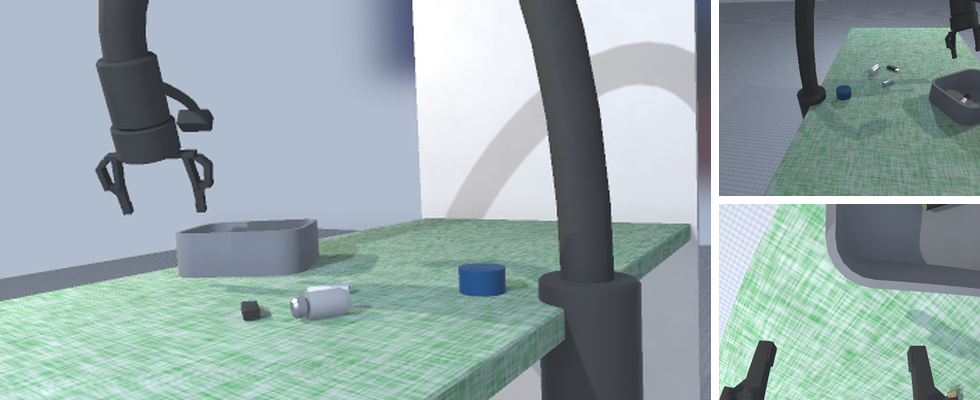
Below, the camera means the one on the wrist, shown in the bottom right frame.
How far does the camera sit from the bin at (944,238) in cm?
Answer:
about 18.3 cm
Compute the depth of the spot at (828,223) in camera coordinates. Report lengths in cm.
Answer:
about 13.3 cm
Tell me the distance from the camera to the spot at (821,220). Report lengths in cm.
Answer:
about 18.7 cm
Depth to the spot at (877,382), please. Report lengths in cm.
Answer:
about 26.7 cm
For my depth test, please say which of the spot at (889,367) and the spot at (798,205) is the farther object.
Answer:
the spot at (889,367)
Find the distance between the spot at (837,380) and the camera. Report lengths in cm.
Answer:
about 26.9 cm
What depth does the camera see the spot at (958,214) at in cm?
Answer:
about 17.1 cm
